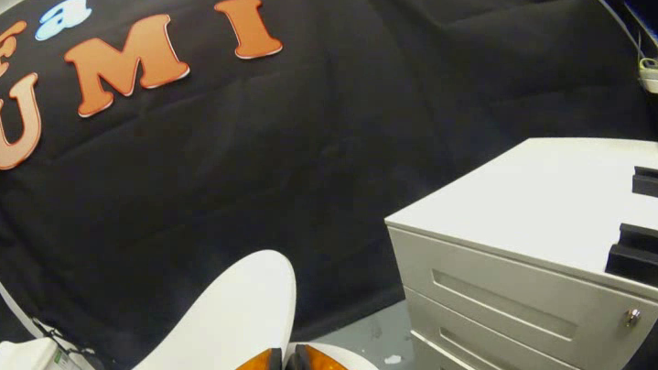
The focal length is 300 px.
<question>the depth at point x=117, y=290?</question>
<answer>It's roughly 85.8 cm from the lens.</answer>
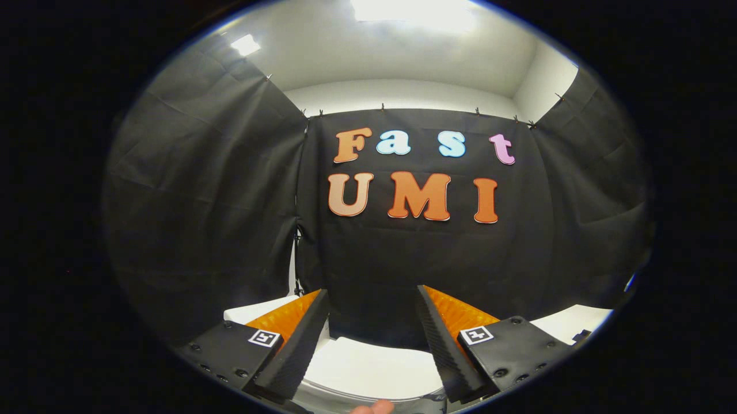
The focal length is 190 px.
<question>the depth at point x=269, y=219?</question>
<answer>It's roughly 124.2 cm from the lens.</answer>
